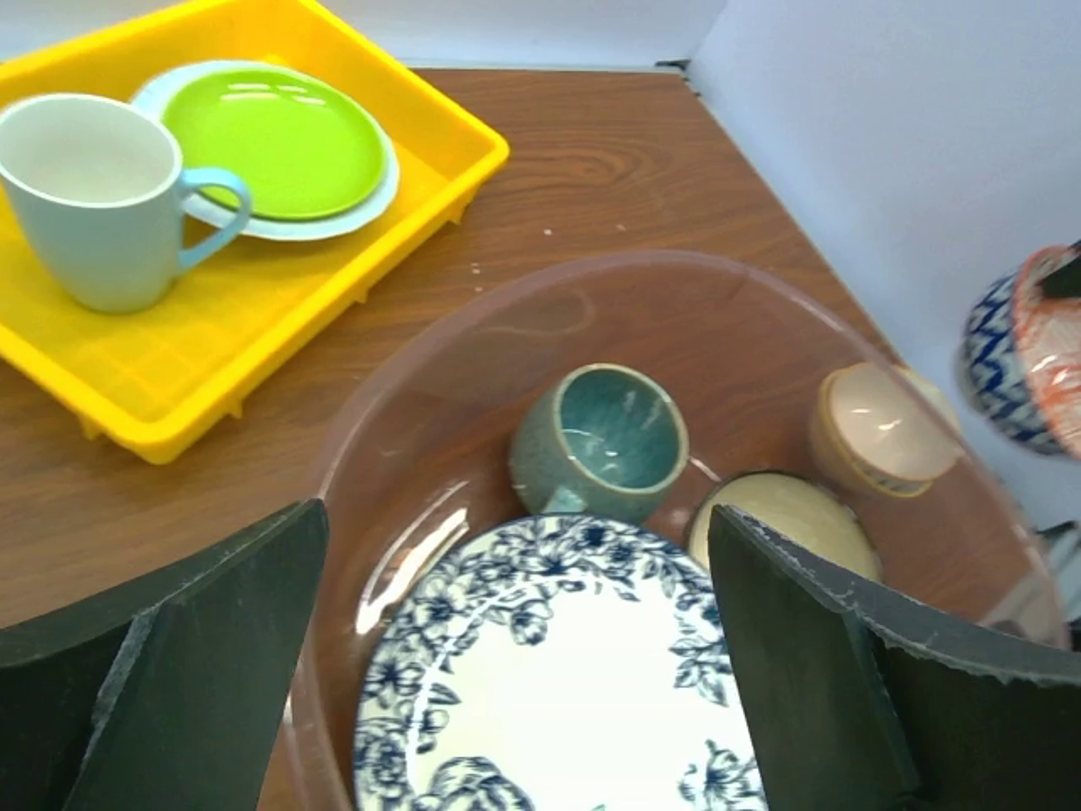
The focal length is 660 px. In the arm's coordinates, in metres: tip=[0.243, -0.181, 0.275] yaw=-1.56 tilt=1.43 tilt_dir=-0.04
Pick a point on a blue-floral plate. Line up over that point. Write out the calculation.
Blue-floral plate: at (549, 674)
Spot straight below the gripper: (379, 682)
Offset right in the picture ≈ 0.086 m
Offset up in the picture ≈ 0.010 m
Picture right, in the arm's axes = (cos(yaw), sin(yaw)) = (cos(-1.56), sin(-1.56)) = (0.011, -1.000)
Picture up, in the arm's axes = (-sin(yaw), cos(yaw)) = (1.000, 0.011)
Move = offset right × picture right + offset up × picture up = 0.086 × (0.011, -1.000) + 0.010 × (1.000, 0.011) = (0.011, -0.086) m
Target = tip + move = (0.243, -0.181) + (0.011, -0.086) = (0.254, -0.267) m
Distance to move = √(0.011² + (-0.086)²) = 0.087 m
Already lined up (within 0.02 m)? 0.087 ≥ 0.02, so no
